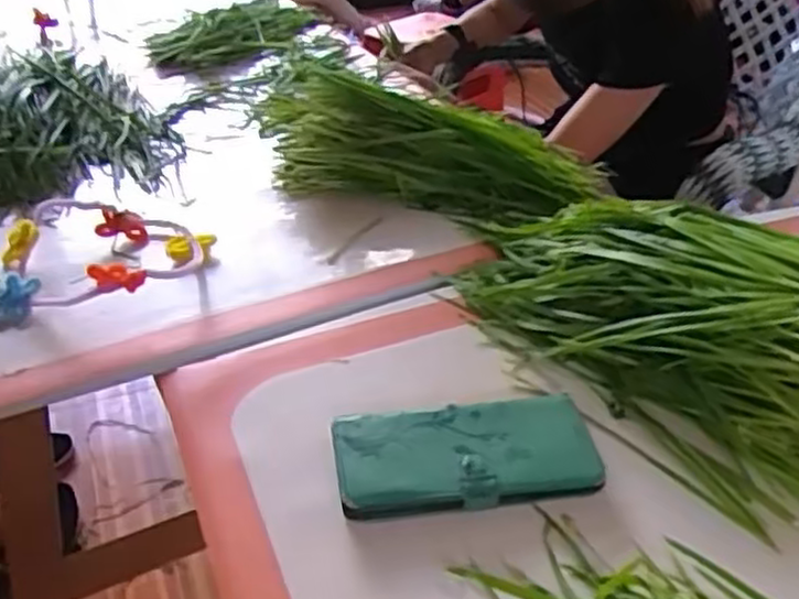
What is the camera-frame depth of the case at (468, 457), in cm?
51.0
